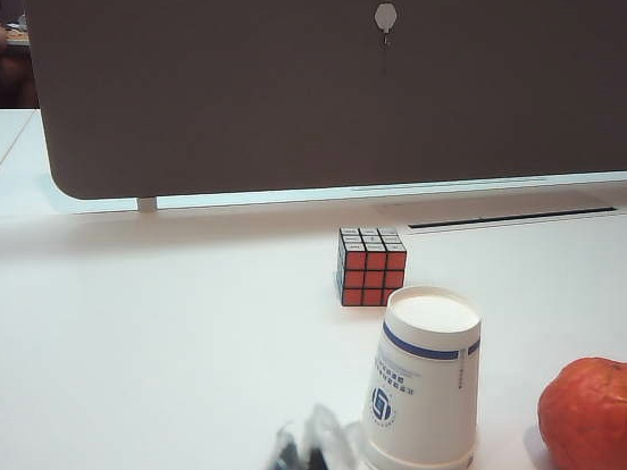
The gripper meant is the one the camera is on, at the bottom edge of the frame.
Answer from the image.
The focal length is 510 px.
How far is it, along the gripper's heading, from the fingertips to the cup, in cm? 14.2 centimeters
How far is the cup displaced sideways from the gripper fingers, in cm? Right 4.6 centimeters
